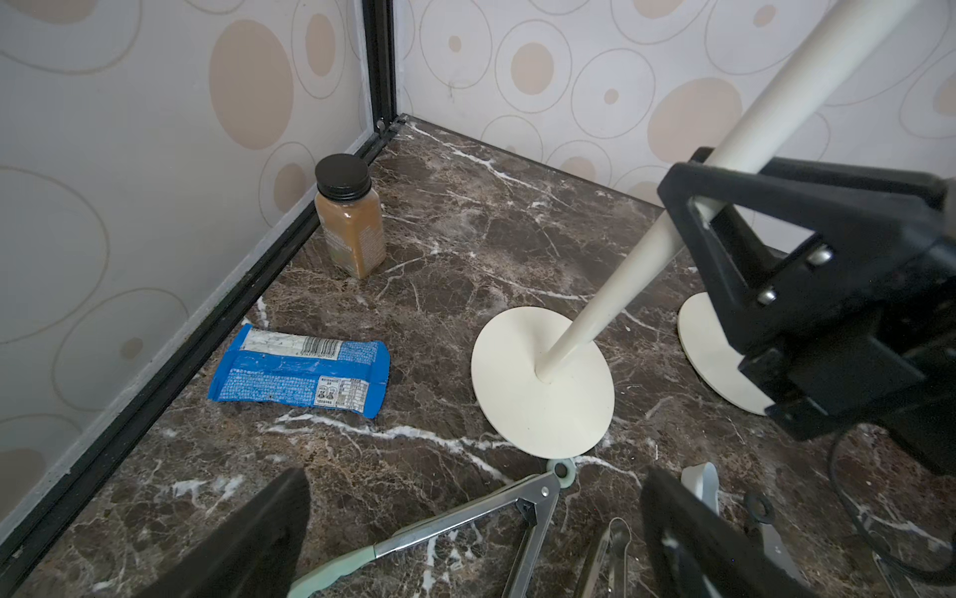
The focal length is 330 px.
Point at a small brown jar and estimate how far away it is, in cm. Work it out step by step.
Location: (346, 198)
Edge pixels: (333, 154), (367, 274)
Span in pixels = sqrt((367 - 333)^2 + (274 - 154)^2) = 125 px
True span: about 10.7 cm
Distance = focal length * true span / span in pixels = 330 * 10.7 / 125 = 28.2 cm
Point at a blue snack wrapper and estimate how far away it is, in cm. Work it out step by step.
Location: (294, 370)
Edge pixels: (221, 361), (386, 382)
Span in pixels = sqrt((386 - 221)^2 + (382 - 361)^2) = 166 px
True span: about 13.3 cm
Distance = focal length * true span / span in pixels = 330 * 13.3 / 166 = 26.4 cm
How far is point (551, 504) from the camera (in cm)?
24.8
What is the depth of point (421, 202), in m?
0.420
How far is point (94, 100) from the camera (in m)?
0.215
